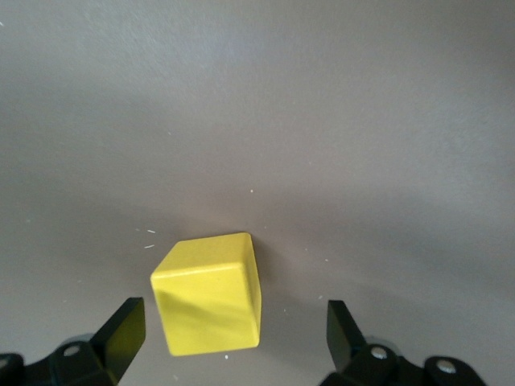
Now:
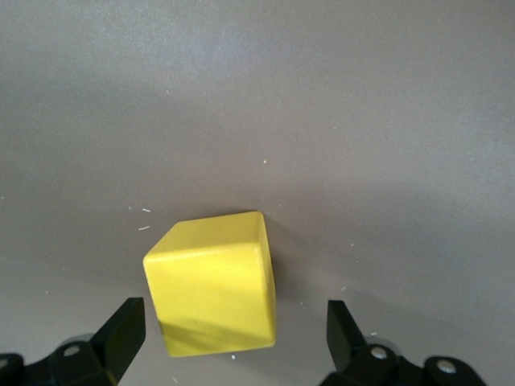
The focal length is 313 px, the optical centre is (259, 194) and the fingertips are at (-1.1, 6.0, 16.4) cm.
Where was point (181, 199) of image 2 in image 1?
[181, 222]
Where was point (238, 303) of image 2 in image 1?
[228, 312]
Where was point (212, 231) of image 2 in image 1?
[207, 251]
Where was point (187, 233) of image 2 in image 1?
[186, 253]
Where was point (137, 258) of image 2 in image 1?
[143, 272]
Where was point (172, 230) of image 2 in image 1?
[174, 249]
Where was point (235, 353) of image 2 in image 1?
[227, 353]
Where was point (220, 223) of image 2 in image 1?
[214, 244]
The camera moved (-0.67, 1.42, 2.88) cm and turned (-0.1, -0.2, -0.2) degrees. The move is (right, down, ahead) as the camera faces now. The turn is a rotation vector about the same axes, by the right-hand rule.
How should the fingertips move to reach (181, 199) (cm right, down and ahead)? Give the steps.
Match in image 1: (181, 222)
Lens distortion: small
With the camera's turn undone = (181, 222) rotated by (0.1, 0.2, 0.2) degrees = (182, 221)
Disparity in y = 221 − 199 = 22 px
Pixels from centre = 221 − 194 = 27 px
Depth = (focal length × move down − pixels from centre × move ahead) / disparity = (313 × 1.42 − 27 × 2.88) / 22 = (444.46 − 77.76) / 22 = 366.7 / 22 = 16.7 cm
Right of the camera = (x − centre x) × depth / focal length = (181 − 259) × 16.7 / 313 = -4.2 cm
Down from the camera = (y − centre y) × depth / focal length = (199 − 194) × 16.7 / 313 = 0.3 cm
Offset = (right, down, depth) − fingertips = (-4.2, 0.3, 16.7) − (-1.1, 6.0, 16.4) = (-3.1, -5.7, 0.3) cm
Between the fingers? no
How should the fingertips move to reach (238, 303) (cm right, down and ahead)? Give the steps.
Match in image 1: (228, 312)
Lens distortion: small
With the camera's turn undone = (228, 312) rotated by (0.1, 0.2, 0.2) degrees = (229, 311)
Disparity in x = 229 − 238 = -9 px, too small to triangulate
Estimated depth ≈ 12.7 cm
Right of the camera = (x − centre x) × depth / focal length = (238 − 259) × 12.7 / 313 = -0.9 cm
Down from the camera = (y − centre y) × depth / focal length = (303 − 194) × 12.7 / 313 = 4.4 cm
Offset = (right, down, depth) − fingertips = (-0.9, 4.4, 12.7) − (-1.1, 6.0, 16.4) = (0.2, -1.6, -3.7) cm
Between the fingers? no
